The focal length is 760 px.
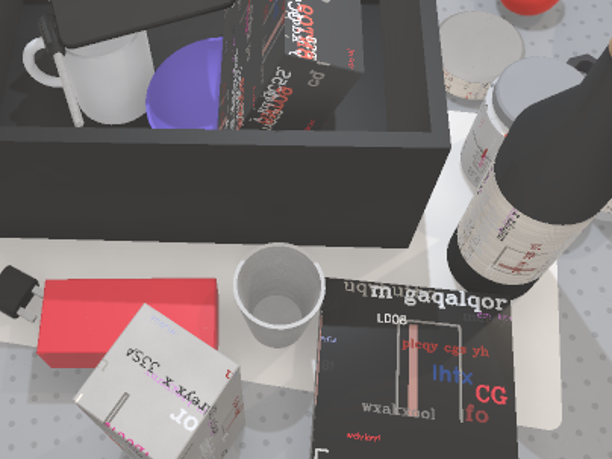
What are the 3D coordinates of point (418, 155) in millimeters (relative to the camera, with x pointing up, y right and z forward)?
(51, 76, 529)

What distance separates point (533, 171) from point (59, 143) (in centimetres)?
31.2

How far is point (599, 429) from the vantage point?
0.621 metres

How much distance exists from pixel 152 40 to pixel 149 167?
0.862 ft

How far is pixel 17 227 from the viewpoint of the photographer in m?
0.639

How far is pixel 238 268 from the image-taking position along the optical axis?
22.35 inches

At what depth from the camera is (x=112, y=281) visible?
0.598m

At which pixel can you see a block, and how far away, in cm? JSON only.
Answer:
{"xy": [108, 309], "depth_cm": 58.8}

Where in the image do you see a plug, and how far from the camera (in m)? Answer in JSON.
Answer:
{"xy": [14, 293], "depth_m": 0.617}

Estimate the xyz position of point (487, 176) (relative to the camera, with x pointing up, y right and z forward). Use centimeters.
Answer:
(3.8, 12.6, 55.8)

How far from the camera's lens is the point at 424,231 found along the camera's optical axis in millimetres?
683

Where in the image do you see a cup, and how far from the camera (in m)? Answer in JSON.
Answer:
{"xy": [279, 293], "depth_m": 0.643}

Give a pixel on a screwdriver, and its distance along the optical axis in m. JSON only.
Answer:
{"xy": [58, 53], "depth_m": 0.601}

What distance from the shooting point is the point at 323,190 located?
1.888 ft

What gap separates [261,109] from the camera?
54.1cm

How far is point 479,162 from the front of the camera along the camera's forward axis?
2.194ft
